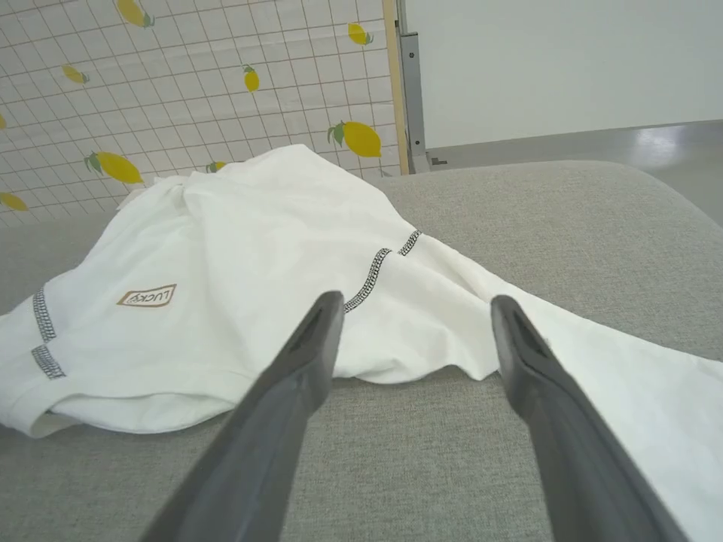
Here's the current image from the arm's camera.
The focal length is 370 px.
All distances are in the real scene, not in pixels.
### Next, the distance between the spot at pixel [719, 296] and the spot at pixel [215, 151].
~95.1 centimetres.

### Depth reading at the spot at pixel [184, 187]?
~39.5 centimetres.

### the spot at pixel [647, 211] further from lens than the spot at pixel [215, 151]
No.

